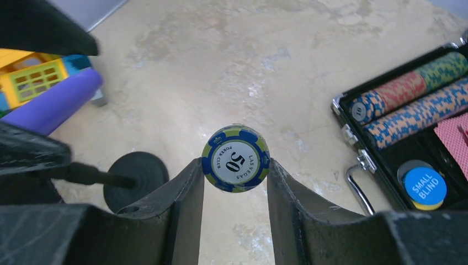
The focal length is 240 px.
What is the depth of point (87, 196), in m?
0.400
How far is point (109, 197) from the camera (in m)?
0.381
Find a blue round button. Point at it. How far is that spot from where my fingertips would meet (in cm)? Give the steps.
Where the fingertips would meet: at (235, 178), depth: about 14.8 cm
Blue round button: at (424, 185), depth: about 31.5 cm
Ahead = object depth - fingertip depth = 31.5 - 14.8 = 16.7 cm
Right of the fingertips: about 24.9 cm
Down from the fingertips: about 4.0 cm
Straight-line distance = sqrt(ahead^2 + right^2 + down^2) = sqrt(16.7^2 + 24.9^2 + 4.0^2) = 30.2 cm
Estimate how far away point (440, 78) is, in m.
0.337
